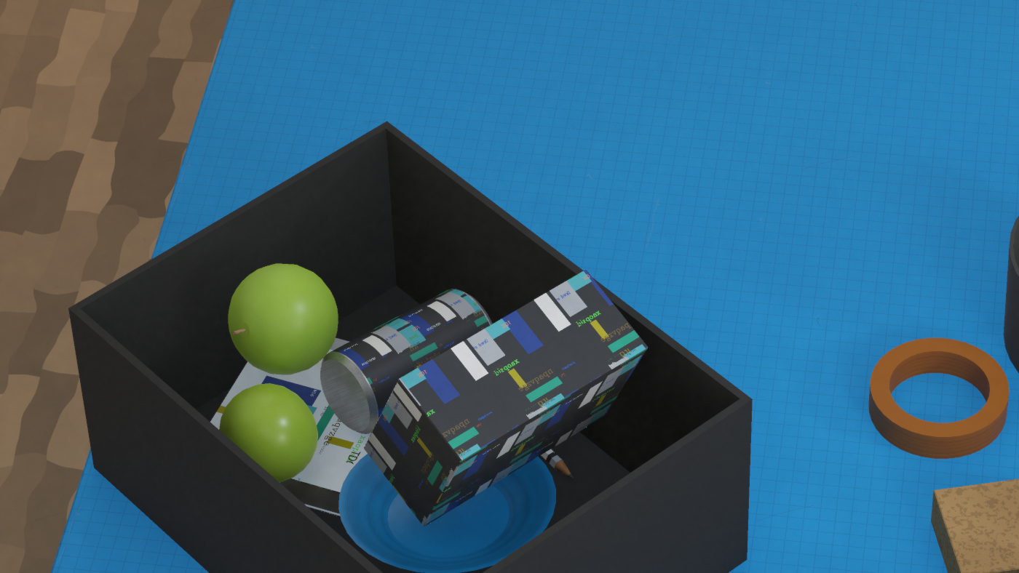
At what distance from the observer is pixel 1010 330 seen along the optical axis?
8.807ft

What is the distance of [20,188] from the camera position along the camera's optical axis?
12.838 feet

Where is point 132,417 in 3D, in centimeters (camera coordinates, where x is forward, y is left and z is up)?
(253.3, 27.3, -9.5)

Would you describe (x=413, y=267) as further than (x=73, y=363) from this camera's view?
No

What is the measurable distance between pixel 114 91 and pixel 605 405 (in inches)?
64.07

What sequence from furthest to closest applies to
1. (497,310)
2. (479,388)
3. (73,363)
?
1. (73,363)
2. (497,310)
3. (479,388)

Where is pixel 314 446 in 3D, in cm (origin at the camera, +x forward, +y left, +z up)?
(251.6, 14.1, -11.6)

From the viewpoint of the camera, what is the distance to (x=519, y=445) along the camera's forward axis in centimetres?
244.5

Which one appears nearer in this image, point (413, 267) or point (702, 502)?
point (702, 502)

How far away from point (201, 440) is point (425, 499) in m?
0.16

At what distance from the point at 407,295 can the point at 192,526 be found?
0.31 m

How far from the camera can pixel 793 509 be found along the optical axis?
2597 mm

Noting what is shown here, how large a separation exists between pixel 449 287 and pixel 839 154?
1.239ft

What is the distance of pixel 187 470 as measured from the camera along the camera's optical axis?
8.206 ft

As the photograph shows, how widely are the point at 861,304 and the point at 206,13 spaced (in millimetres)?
1551

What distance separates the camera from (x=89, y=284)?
12.464 feet

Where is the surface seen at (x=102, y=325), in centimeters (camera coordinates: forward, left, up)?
(255.3, 29.8, -2.8)

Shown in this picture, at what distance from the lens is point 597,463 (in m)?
2.63

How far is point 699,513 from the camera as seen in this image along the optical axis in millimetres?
2478

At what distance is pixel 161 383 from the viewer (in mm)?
2469

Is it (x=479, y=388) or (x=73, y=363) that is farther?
(x=73, y=363)

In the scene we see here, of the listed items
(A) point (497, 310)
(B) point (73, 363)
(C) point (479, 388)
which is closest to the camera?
(C) point (479, 388)

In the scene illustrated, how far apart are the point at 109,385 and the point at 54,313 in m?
1.25
